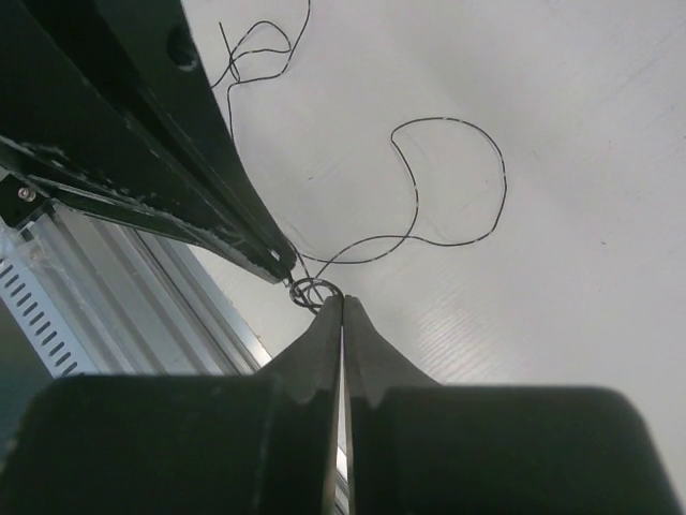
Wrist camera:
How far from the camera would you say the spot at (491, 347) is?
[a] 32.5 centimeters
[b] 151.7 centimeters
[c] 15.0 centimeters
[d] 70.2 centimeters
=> a
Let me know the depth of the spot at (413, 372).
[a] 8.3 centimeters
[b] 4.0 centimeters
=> a
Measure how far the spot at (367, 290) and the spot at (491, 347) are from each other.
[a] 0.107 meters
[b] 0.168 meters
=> a
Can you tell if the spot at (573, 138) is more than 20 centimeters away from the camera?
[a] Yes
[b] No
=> a
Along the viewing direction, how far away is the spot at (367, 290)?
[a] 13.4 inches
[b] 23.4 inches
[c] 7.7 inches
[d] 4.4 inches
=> a
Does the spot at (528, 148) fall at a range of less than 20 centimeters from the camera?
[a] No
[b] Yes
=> a
